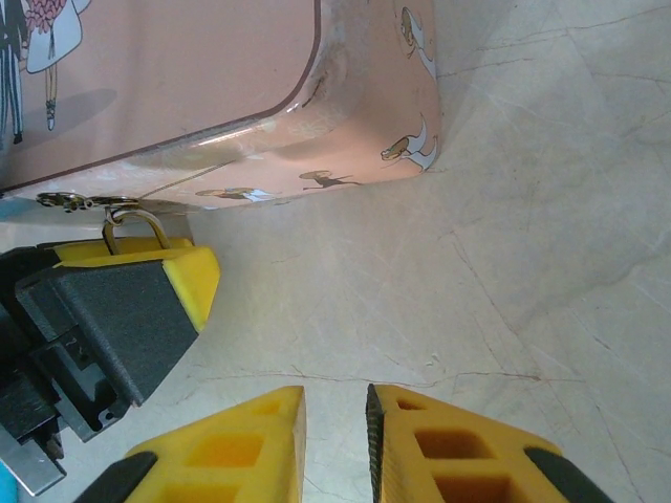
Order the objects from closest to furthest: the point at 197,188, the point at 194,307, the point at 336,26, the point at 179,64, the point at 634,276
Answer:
the point at 336,26
the point at 179,64
the point at 634,276
the point at 197,188
the point at 194,307

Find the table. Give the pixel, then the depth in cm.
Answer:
(524,262), 14.2 cm

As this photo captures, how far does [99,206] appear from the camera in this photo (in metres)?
0.167

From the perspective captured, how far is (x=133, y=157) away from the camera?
0.367 feet

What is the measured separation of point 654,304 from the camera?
0.406 ft

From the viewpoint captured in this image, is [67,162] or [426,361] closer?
[67,162]

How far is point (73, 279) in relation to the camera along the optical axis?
0.142 m

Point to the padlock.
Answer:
(134,223)

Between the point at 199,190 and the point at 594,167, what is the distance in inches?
5.38

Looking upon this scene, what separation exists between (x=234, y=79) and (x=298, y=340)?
0.413ft

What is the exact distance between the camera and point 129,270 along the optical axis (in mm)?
157

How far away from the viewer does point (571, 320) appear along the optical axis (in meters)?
0.135

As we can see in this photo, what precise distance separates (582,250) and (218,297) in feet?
0.540

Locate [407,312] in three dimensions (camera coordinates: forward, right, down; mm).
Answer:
(163, 30, 24)

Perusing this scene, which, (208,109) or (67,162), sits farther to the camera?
(67,162)

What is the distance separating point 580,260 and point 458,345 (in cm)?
5.1

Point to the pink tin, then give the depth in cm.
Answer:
(210, 94), 9.6 cm

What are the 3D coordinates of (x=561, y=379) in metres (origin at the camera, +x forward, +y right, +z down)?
(0.136, 0.077, 0.042)

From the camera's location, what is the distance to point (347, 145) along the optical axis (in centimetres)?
10.7

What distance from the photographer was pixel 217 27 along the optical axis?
0.313ft
